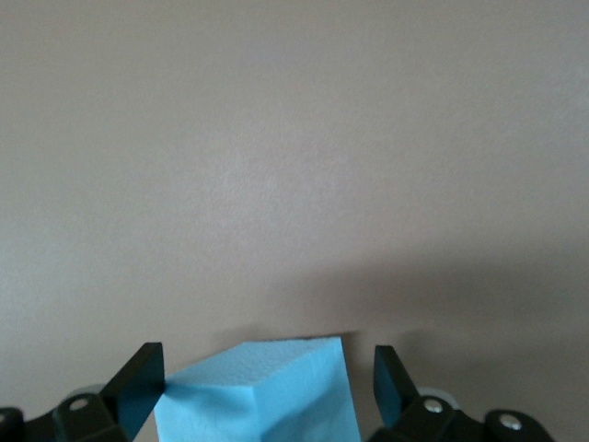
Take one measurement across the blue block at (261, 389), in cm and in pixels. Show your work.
Physical size ≈ 8.0 cm
Edge pixels: (166, 389), (349, 389)
Apparent size = 349 − 166 = 183 px
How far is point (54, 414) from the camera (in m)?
0.101
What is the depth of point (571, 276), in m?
0.164
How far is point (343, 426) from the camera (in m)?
0.155
